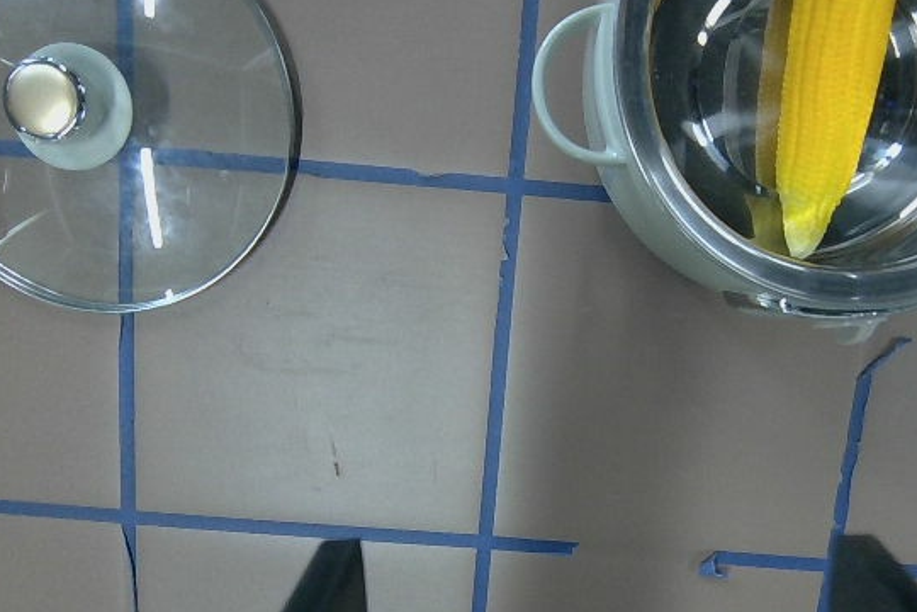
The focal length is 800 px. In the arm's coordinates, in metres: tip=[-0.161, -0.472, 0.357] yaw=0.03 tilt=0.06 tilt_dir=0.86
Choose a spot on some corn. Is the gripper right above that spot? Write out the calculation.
Corn: pixel (843, 0)
Spot straight below the gripper: (546, 338)
Gap right in the picture: about 0.151 m
Gap up in the picture: about 0.182 m
Picture right, in the arm's axes = (cos(yaw), sin(yaw)) = (cos(0.03), sin(0.03)) = (1.000, 0.030)
Picture up, in the arm's axes = (-sin(yaw), cos(yaw)) = (-0.030, 1.000)
Move = gap right * picture right + gap up * picture up = 0.151 * (1.000, 0.030) + 0.182 * (-0.030, 1.000) = (0.146, 0.187) m
New position = tip + move = (-0.161, -0.472) + (0.146, 0.187) = (-0.015, -0.285) m
Length of the move = sqrt(0.146^2 + 0.187^2) = 0.237 m
Lined up (within 0.02 m)? 0.237 >= 0.02, so no
